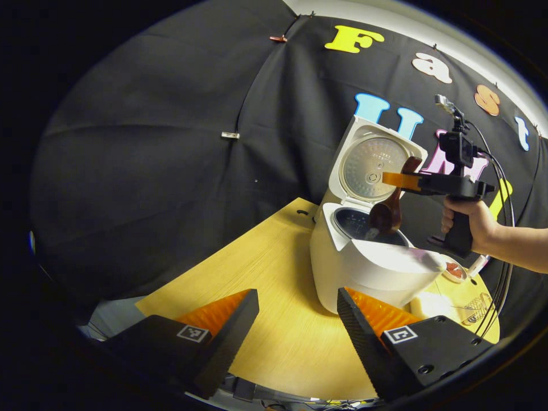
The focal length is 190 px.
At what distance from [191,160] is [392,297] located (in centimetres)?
80.6

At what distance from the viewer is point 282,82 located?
710 mm

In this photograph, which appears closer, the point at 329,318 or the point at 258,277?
the point at 329,318

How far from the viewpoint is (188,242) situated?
2.724 feet

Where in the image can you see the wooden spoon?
(386, 210)

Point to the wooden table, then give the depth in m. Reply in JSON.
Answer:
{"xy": [267, 286], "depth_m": 0.344}

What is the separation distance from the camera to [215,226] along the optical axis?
94.9 centimetres

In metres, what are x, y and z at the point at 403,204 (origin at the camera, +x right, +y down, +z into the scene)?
(0.602, -0.008, 0.701)

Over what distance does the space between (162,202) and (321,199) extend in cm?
71.4

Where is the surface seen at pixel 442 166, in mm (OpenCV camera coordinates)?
(775, -216, 559)

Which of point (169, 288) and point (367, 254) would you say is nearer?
point (367, 254)

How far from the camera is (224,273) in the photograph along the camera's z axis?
0.346 meters

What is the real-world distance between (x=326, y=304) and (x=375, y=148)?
1.361 feet

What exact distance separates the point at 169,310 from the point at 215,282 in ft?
0.392

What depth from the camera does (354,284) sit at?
0.748 ft

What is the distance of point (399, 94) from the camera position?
0.546m

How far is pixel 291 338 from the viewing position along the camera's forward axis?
23.2 centimetres

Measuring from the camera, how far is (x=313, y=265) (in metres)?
0.388

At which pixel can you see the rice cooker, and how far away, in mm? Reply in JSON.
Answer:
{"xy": [370, 268], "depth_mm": 207}

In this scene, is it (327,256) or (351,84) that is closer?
(327,256)
